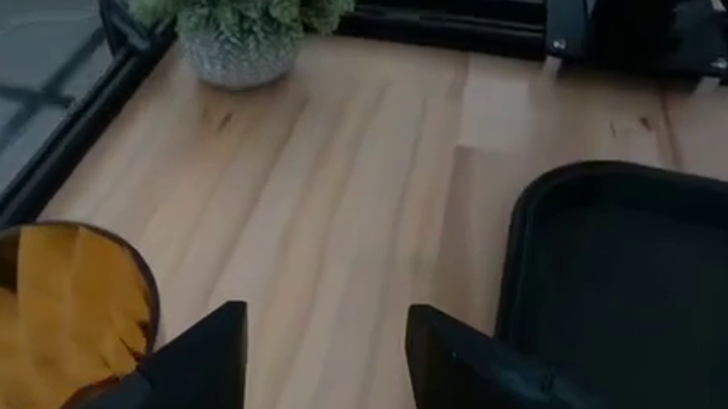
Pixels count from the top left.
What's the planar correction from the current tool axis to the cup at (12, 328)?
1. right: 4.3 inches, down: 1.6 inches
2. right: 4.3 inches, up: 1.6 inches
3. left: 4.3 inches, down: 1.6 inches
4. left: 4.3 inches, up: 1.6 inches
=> 3.
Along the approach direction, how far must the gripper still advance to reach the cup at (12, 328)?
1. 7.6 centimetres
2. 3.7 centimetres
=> 1.
